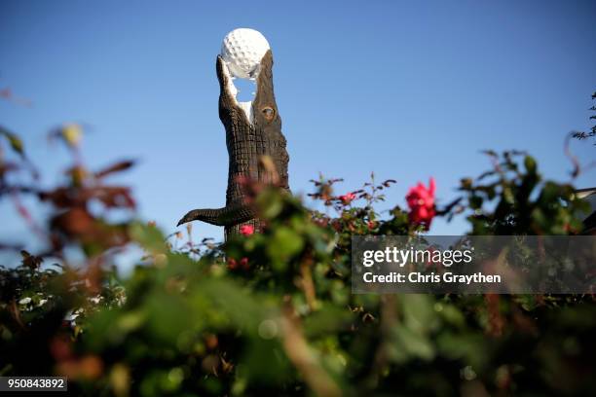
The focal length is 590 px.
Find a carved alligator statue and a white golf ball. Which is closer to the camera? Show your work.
Carved alligator statue: pixel (246, 147), depth ≈ 292.0 cm
White golf ball: pixel (243, 52), depth ≈ 328.6 cm
Depths: 292.0 < 328.6
Closer to the camera: carved alligator statue
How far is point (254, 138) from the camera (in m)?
2.936
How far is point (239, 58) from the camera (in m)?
3.263
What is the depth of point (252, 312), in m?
1.057
